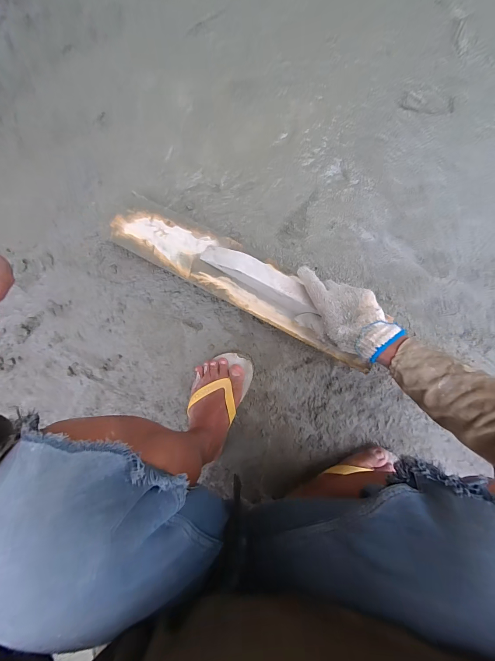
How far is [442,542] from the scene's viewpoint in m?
0.216

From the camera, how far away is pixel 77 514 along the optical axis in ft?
0.557

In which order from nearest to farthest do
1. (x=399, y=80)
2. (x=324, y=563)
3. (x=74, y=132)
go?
(x=324, y=563)
(x=399, y=80)
(x=74, y=132)

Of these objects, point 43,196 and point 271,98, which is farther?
point 43,196

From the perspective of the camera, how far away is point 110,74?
62.1cm

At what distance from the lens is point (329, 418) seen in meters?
0.583

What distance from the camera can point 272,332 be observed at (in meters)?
0.586

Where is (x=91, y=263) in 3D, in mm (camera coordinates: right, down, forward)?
(-352, -152, 645)

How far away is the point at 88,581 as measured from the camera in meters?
0.170

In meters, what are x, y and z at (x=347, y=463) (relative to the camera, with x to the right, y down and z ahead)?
(0.194, 0.256, 0.559)

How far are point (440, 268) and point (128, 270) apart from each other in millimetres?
629

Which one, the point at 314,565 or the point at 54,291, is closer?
the point at 314,565

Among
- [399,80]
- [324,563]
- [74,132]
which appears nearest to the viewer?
[324,563]

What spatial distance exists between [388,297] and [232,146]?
0.432 meters

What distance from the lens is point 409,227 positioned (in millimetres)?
545

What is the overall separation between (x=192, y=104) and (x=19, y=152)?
418 mm

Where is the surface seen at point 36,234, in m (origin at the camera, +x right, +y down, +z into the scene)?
(-0.487, -0.222, 0.662)

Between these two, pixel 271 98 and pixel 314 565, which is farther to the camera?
pixel 271 98

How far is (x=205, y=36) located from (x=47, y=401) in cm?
88.2

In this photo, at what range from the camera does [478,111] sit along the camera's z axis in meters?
0.517

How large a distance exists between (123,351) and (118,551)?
51.1 cm

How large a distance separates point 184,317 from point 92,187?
36.2 cm

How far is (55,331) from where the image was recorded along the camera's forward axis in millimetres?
666
